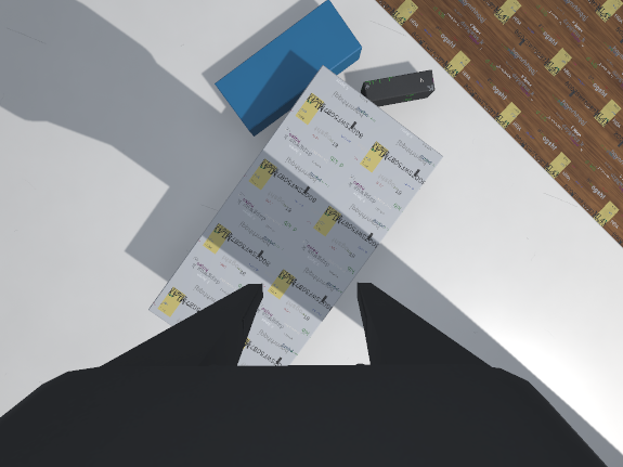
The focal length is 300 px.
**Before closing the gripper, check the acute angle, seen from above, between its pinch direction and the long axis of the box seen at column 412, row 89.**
10°.

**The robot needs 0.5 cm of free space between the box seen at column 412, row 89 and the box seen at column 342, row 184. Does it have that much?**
Yep.

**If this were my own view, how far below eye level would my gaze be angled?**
85°.

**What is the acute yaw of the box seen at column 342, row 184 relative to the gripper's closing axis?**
53°.

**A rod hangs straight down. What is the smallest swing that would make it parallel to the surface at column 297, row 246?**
90°.

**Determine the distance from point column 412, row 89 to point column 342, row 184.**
10.7 cm.

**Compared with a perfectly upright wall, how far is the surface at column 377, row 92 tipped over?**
89°.

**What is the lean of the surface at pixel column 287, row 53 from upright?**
90°.

